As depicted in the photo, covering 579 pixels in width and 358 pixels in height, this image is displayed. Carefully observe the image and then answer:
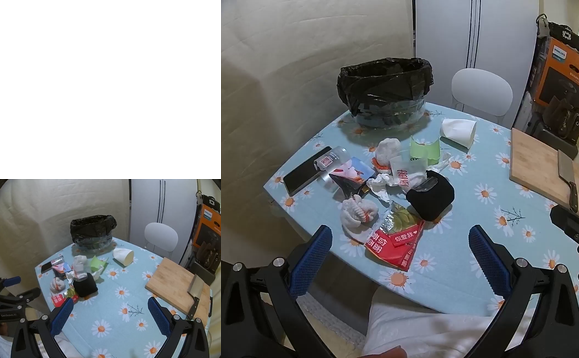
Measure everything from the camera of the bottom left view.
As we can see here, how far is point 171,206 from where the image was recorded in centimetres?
81.8

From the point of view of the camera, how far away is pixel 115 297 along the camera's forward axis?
1.073 ft

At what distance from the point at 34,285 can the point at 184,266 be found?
1676 mm

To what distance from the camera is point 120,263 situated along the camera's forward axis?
458 millimetres

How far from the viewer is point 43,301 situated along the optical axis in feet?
2.387

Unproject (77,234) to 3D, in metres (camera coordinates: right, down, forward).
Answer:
(-0.161, -0.169, 0.416)

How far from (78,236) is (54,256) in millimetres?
273

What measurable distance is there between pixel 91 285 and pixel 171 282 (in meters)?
0.333

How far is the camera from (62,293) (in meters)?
0.340

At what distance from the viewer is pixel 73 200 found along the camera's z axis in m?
0.507

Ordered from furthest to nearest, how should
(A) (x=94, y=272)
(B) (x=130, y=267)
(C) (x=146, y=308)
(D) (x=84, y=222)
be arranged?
(D) (x=84, y=222)
(B) (x=130, y=267)
(A) (x=94, y=272)
(C) (x=146, y=308)

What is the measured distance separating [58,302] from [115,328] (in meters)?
0.231

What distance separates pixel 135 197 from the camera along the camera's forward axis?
1.083 m

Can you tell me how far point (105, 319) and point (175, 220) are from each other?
1.375 m

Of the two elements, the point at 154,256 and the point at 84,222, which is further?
the point at 84,222

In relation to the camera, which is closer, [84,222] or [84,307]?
[84,307]

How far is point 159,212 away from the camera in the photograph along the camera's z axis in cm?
99.2

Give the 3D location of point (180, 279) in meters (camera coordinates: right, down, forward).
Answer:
(0.330, 0.046, 0.340)

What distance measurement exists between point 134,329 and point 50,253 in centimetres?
69.5

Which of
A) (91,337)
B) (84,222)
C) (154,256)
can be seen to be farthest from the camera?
(84,222)

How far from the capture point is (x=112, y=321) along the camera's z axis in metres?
0.260

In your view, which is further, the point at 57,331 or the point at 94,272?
the point at 94,272

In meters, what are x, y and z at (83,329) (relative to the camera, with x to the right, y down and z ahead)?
(-0.087, 0.197, 0.239)
